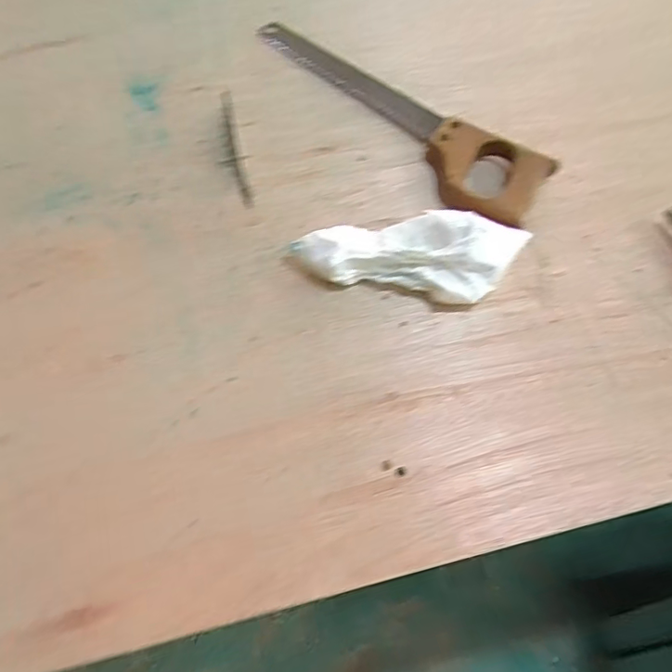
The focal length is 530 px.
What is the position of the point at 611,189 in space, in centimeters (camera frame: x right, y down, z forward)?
(26.3, -14.0, 51.1)

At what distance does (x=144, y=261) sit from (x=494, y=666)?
991 mm

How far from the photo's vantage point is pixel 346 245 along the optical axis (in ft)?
1.472

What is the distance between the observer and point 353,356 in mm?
436

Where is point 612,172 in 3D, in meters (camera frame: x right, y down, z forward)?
(0.270, -0.160, 0.522)

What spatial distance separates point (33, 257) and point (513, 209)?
43.1cm

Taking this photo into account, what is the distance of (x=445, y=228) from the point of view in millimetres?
454

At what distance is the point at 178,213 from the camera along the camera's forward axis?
500mm

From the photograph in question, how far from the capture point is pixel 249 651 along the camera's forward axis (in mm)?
1038

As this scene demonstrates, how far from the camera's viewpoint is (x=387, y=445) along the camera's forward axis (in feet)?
1.325

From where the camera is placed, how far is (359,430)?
40.8 centimetres

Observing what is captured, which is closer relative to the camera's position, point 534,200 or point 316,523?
point 316,523

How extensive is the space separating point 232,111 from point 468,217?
0.279 meters

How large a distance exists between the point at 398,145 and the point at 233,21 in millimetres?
268

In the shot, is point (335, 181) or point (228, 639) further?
point (228, 639)

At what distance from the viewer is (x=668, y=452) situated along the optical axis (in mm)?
395

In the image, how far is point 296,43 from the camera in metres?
0.604

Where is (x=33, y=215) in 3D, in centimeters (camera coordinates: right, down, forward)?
(-28.4, -11.3, 50.2)

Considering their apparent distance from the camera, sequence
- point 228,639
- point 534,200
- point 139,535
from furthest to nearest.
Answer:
point 228,639 → point 534,200 → point 139,535

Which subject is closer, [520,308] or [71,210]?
[520,308]

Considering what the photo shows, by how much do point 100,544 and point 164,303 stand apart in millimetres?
196

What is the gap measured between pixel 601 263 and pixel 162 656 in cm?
105.6

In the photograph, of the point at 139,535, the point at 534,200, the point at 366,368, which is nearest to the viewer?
the point at 139,535
